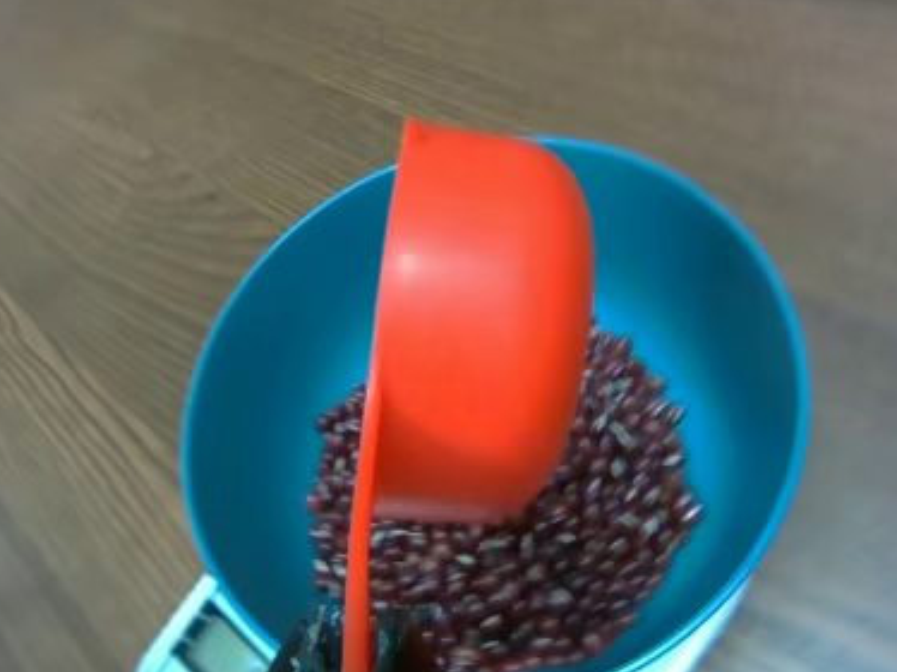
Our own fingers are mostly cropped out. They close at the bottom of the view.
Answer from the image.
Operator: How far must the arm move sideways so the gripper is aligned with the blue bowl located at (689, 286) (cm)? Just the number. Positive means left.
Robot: -9.2
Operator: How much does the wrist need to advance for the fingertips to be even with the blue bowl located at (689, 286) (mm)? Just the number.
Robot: 151
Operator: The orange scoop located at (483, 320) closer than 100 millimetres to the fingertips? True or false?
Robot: true
